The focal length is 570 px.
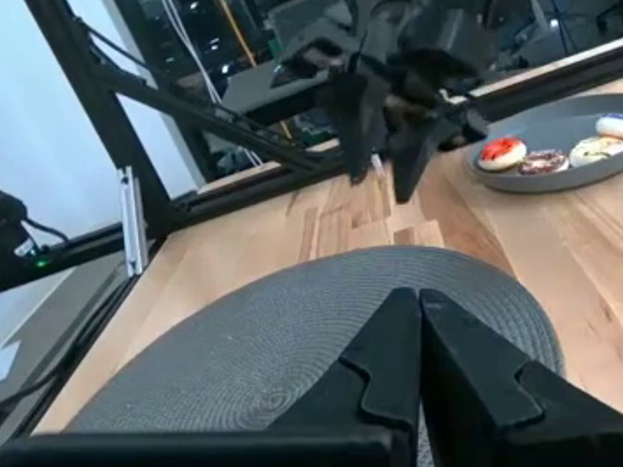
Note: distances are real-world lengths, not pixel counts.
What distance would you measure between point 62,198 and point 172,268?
112.15 inches

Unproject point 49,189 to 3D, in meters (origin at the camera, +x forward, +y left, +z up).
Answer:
(3.194, 1.394, 0.239)

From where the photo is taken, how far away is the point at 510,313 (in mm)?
364

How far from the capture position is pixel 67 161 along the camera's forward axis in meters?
3.27

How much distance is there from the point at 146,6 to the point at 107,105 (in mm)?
3368

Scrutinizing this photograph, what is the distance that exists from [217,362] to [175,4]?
12.146 feet

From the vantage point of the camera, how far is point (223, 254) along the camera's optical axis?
0.66 m

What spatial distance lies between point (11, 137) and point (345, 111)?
3087 millimetres

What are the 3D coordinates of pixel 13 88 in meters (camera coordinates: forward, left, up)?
(3.062, 1.530, 0.754)

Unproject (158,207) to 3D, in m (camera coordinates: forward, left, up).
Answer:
(0.796, 0.205, 0.036)

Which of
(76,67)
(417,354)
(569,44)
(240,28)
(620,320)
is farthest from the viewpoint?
(240,28)

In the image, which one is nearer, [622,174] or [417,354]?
[417,354]

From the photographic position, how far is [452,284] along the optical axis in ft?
1.38

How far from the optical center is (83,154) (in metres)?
3.34

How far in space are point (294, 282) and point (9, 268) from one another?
1.757ft

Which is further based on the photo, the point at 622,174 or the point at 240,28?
the point at 240,28

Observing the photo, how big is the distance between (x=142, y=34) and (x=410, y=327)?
162.24 inches

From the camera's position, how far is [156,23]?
12.408 feet

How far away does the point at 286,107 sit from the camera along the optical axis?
45.93 inches

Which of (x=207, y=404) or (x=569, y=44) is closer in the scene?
(x=207, y=404)

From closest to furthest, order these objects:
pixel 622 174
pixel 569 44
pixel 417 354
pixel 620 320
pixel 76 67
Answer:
pixel 417 354 < pixel 620 320 < pixel 622 174 < pixel 76 67 < pixel 569 44

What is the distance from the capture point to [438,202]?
0.56m

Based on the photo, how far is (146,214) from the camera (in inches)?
31.21
